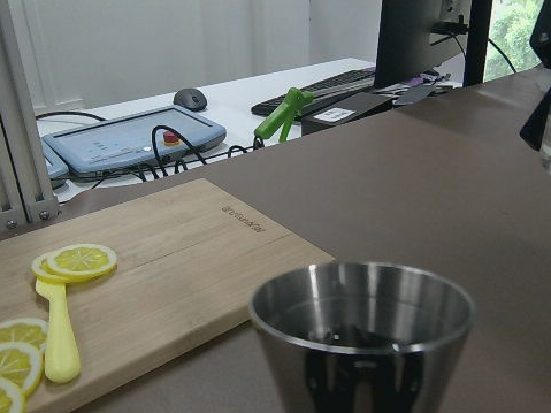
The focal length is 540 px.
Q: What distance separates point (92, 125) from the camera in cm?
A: Approx. 112.2 centimetres
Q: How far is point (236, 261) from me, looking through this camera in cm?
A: Approx. 49.3 centimetres
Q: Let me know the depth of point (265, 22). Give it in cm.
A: Approx. 258.8 centimetres
